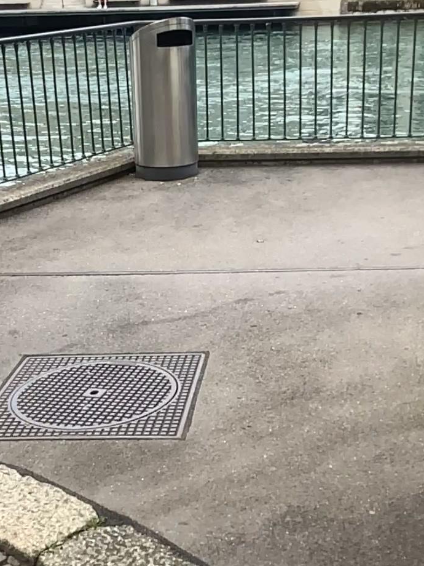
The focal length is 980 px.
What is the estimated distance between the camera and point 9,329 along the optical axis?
14.5 feet

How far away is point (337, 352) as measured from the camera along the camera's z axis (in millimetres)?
3963

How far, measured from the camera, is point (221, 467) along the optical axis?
10.3 ft

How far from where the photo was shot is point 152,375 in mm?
3857

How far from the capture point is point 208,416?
138 inches
